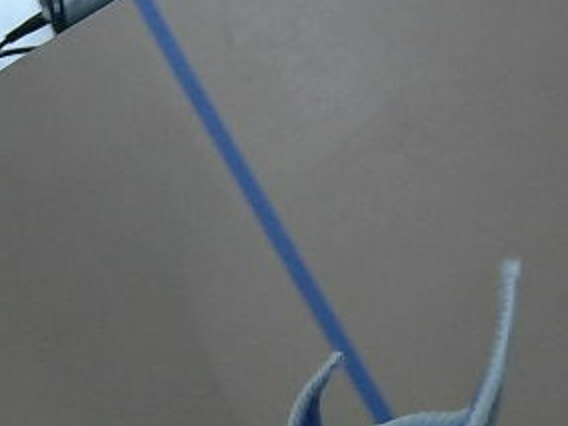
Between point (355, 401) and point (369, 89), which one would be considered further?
point (369, 89)

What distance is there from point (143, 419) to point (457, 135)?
0.227m

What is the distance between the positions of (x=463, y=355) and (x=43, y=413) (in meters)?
0.227

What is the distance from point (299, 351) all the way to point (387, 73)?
15.9 cm

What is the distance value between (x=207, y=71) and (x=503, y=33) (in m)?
0.163

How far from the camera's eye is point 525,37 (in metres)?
0.508

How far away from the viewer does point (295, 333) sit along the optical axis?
488 millimetres

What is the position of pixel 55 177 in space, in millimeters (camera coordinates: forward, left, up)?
(524, 130, 20)

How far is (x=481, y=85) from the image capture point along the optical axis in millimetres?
505

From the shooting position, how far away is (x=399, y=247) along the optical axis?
1.611 feet

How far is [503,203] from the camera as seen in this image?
1.605 ft

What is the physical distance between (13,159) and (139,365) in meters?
0.142

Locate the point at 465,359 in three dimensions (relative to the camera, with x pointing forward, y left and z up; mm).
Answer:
(474, -93, -75)

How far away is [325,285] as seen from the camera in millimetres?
492

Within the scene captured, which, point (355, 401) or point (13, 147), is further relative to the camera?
point (13, 147)

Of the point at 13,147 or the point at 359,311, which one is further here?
the point at 13,147

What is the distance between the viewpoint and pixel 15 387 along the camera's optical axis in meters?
0.500

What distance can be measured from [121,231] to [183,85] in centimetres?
9.0

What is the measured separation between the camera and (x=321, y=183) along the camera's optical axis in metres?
0.504

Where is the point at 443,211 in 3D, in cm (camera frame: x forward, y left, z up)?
(49.2, -8.4, 0.1)

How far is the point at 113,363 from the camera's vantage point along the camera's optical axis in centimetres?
49.7
